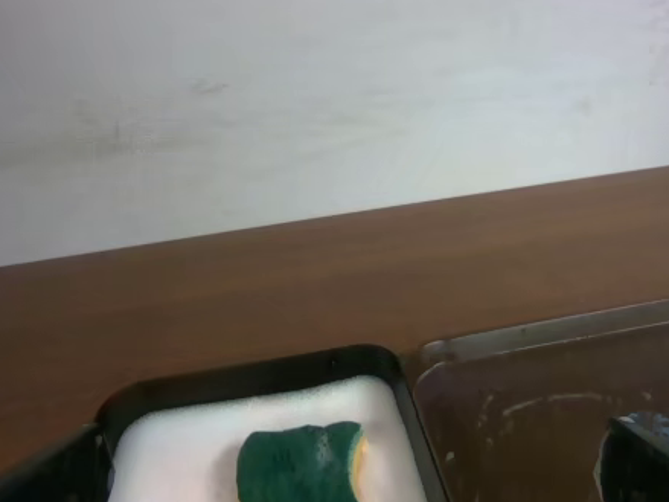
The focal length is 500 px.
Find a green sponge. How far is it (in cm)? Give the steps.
Position in the image: (300, 461)
Opposite edges: (240, 498), (353, 484)
Size in the image = √((353 − 240)² + (498 − 484)²) = 114 px
Real size ≈ 5.6 cm
Depth = focal length × real size / size in the image = 500 × 5.6 / 114 = 24.6 cm
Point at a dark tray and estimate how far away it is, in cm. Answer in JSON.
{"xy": [524, 386], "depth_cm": 33.6}
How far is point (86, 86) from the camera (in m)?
0.515
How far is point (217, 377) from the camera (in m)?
0.325
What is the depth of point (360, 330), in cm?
41.1
